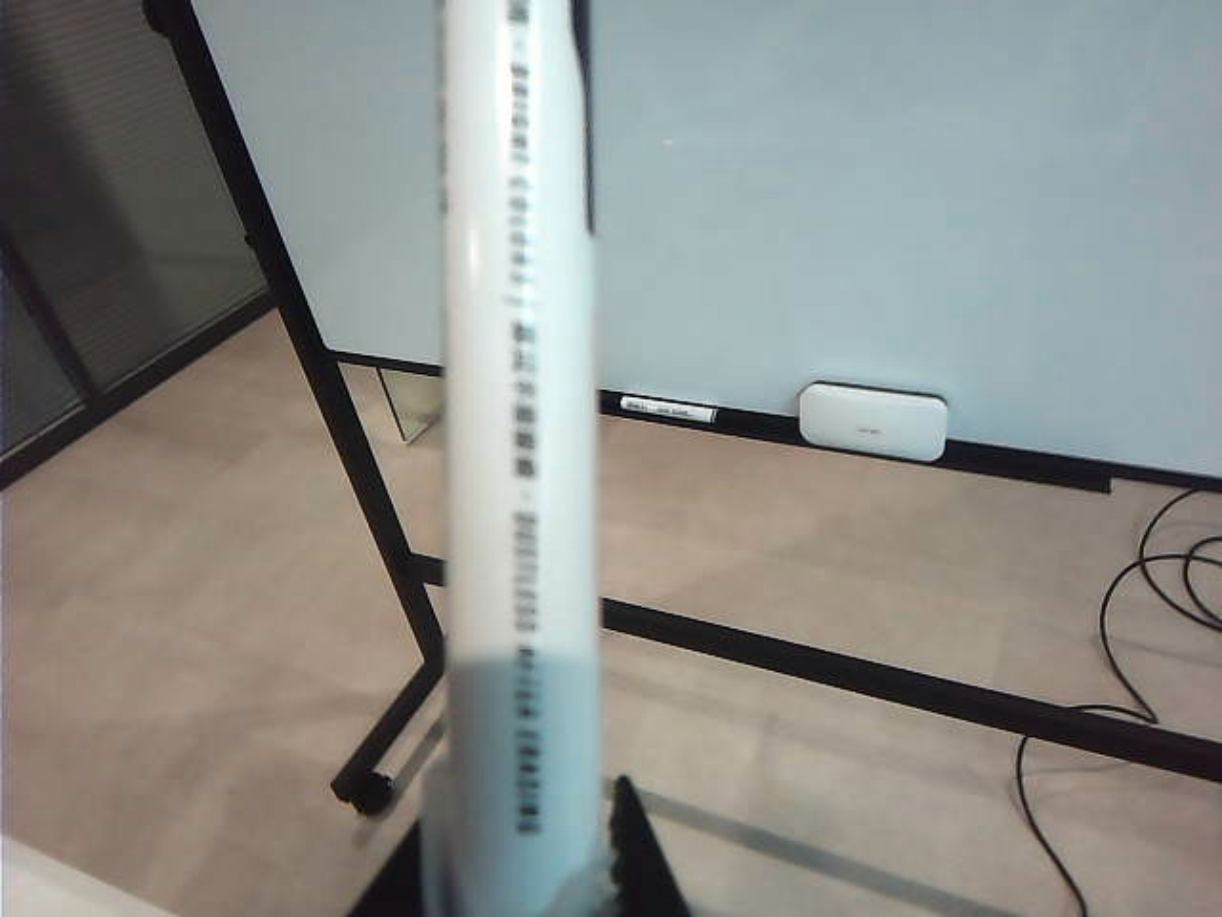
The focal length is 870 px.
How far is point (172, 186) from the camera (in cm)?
272.6
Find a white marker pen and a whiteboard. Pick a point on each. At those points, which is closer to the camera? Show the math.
White marker pen: pixel (524, 822), depth ≈ 7.6 cm
Whiteboard: pixel (951, 199), depth ≈ 66.8 cm
Compare the depths: 7.6 < 66.8
Closer: white marker pen
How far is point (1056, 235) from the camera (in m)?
0.651
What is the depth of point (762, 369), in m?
0.838
